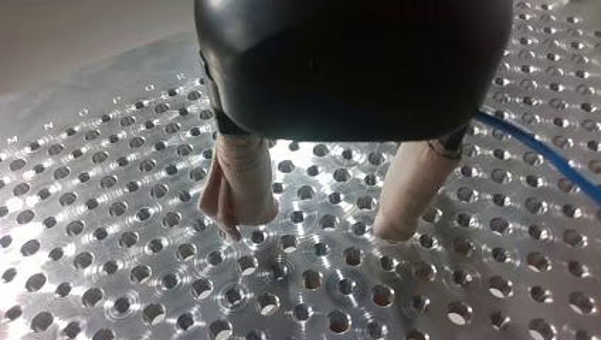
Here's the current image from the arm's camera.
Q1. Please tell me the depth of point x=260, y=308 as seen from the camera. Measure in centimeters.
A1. roughly 16.8 centimeters

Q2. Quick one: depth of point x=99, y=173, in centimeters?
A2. roughly 22.1 centimeters

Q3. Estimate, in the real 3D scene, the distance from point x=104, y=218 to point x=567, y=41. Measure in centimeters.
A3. roughly 27.8 centimeters

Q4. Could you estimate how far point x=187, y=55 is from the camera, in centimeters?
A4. roughly 28.3 centimeters

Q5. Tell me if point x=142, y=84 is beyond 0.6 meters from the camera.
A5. no

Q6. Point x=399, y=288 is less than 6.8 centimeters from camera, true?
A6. no

